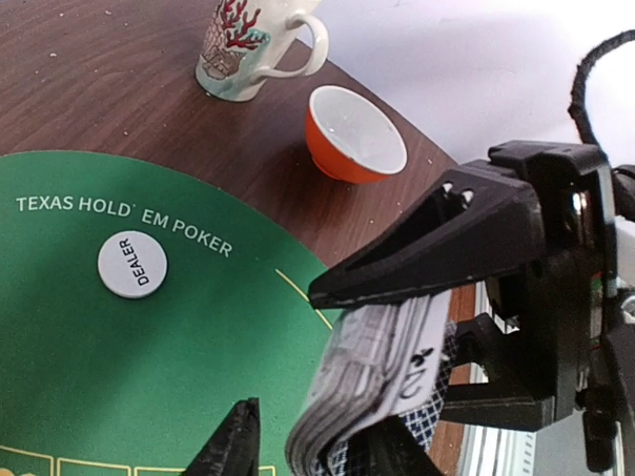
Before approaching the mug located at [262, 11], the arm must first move 44 mm to the left and 150 mm up.
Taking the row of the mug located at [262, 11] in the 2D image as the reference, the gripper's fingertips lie below it.
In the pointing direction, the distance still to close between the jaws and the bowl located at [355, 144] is 325 mm.
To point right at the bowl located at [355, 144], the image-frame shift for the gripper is up.
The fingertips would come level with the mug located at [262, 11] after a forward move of 247 mm.
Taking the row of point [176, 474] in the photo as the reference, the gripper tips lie above it.
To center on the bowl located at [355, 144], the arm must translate right.
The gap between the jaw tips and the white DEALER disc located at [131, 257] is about 172 mm.
